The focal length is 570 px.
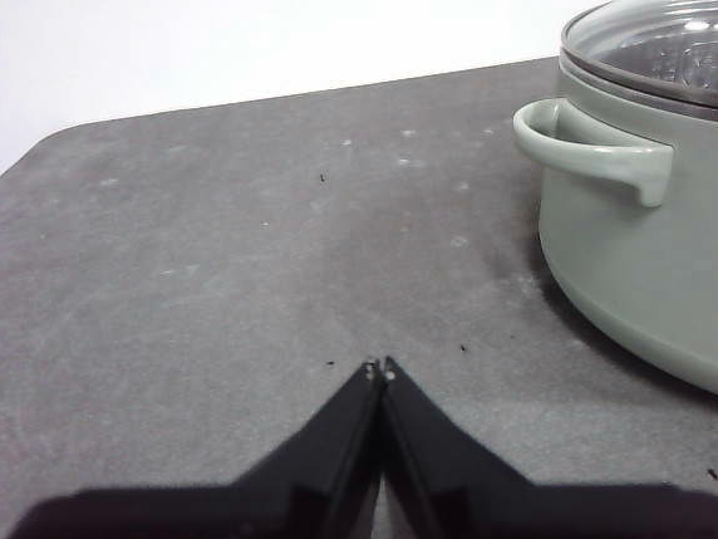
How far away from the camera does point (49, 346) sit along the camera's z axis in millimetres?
353

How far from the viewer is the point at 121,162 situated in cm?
60.8

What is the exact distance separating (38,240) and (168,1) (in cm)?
35.9

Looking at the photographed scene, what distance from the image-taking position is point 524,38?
739mm

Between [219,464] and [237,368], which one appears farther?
[237,368]

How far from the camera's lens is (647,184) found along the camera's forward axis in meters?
0.206

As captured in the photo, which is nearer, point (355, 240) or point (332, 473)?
point (332, 473)

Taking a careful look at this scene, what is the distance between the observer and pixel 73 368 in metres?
0.333

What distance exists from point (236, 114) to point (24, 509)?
53.1cm

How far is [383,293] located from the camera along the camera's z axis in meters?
0.355

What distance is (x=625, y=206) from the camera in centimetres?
22.4

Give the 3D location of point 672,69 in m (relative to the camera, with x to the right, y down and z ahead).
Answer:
(0.182, -0.116, 0.324)

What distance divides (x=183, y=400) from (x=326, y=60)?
0.552m

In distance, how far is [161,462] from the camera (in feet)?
0.883

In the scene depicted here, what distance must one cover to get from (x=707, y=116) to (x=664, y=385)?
0.438 feet

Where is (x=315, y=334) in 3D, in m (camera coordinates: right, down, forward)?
(-0.025, 0.038, 0.330)

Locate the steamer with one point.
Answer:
[672, 235]

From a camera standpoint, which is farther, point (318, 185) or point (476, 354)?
point (318, 185)
